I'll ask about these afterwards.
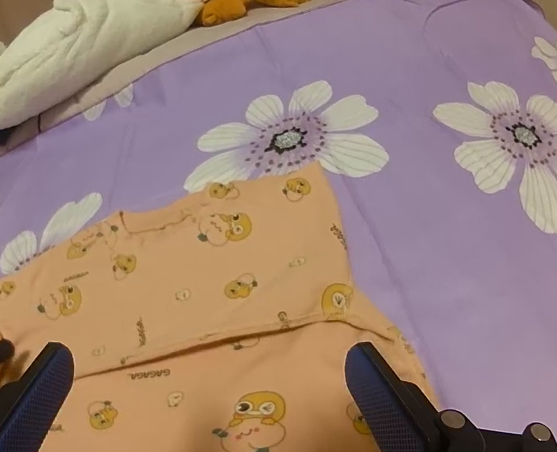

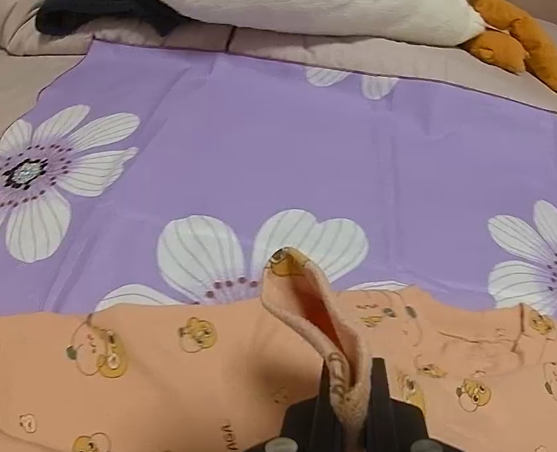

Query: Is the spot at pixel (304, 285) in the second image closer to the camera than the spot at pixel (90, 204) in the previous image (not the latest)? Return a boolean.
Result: True
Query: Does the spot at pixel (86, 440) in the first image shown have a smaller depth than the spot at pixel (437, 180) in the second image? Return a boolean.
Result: True
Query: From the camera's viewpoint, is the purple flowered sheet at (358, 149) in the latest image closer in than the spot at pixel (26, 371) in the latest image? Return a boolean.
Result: False
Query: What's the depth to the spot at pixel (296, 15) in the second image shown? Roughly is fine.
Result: 470 millimeters.
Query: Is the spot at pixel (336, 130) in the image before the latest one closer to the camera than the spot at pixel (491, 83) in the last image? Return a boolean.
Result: True
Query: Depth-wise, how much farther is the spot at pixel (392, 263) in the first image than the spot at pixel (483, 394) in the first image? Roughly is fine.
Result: 83 millimeters.
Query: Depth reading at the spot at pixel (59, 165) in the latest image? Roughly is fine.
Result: 372 millimeters.
